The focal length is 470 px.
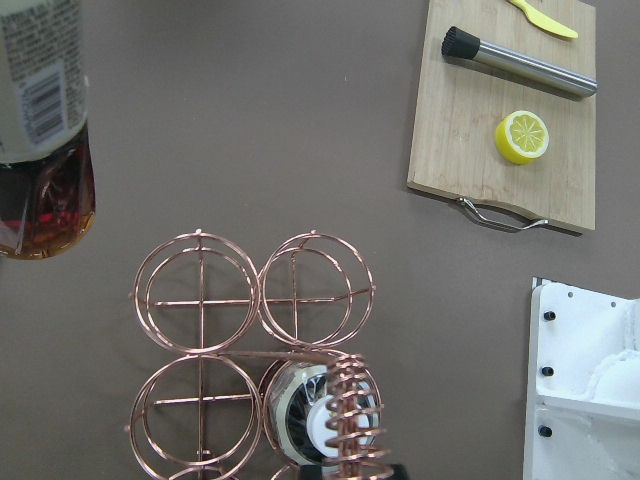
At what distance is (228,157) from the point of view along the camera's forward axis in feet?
1.561

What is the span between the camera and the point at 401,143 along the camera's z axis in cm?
53.0

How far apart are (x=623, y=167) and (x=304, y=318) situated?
47.1 cm

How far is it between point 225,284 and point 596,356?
1.359 feet

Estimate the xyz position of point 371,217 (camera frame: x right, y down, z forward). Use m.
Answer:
(0.055, -0.027, 0.501)

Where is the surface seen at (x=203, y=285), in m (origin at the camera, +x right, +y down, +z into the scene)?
(-0.111, 0.041, 0.441)

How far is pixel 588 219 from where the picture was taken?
0.556 metres

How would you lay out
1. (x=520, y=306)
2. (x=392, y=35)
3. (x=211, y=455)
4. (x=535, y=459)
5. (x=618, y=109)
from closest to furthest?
(x=211, y=455) < (x=535, y=459) < (x=520, y=306) < (x=392, y=35) < (x=618, y=109)

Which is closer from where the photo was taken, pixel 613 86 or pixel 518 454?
pixel 518 454

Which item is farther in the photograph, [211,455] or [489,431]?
[489,431]

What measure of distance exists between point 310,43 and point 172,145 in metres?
0.200

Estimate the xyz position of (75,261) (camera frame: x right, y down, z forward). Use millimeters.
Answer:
(-220, 17, 418)

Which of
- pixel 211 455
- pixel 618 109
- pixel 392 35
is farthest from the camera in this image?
pixel 618 109

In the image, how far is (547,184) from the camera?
55.3 cm

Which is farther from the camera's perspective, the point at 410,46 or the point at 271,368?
the point at 410,46

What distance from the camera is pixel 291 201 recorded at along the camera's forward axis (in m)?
0.482

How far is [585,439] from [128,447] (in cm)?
45.5

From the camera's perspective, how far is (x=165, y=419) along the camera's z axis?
407 mm

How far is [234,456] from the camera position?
1.358ft

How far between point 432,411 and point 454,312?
105 mm

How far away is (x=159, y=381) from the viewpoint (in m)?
0.414

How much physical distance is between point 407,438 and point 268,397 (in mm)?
164

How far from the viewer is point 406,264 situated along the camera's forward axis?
49.8 cm
